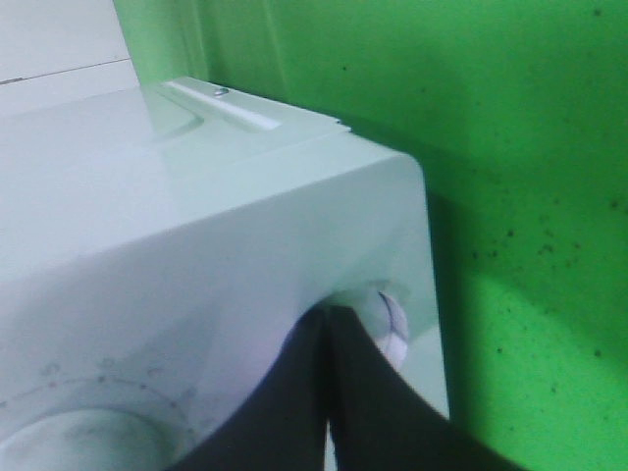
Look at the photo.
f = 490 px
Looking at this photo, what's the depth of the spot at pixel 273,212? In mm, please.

101 mm.

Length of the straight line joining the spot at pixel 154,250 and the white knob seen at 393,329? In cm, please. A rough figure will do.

6 cm.

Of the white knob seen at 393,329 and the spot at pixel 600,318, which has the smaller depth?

The spot at pixel 600,318.

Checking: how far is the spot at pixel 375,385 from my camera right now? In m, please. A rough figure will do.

0.08 m.

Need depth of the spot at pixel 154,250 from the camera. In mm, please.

93 mm.

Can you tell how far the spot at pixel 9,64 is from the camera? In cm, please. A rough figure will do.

74 cm.

